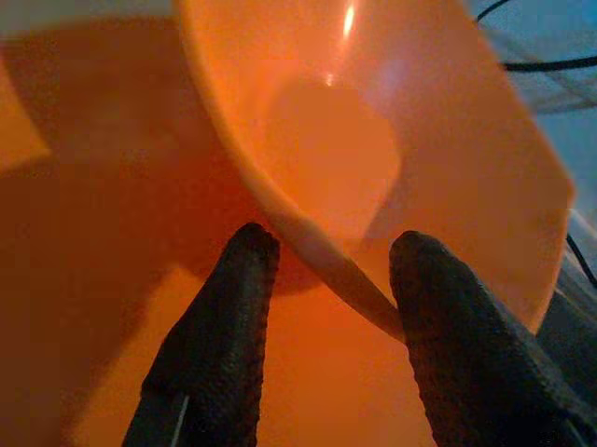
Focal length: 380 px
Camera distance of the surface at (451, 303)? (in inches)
2.8 in.
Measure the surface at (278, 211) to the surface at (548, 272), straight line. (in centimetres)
13.6 cm.
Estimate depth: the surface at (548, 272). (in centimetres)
16.3 cm.
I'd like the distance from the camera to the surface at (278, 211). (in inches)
3.4 in.
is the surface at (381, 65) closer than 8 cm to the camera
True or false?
False.
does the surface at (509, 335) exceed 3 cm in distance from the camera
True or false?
True.
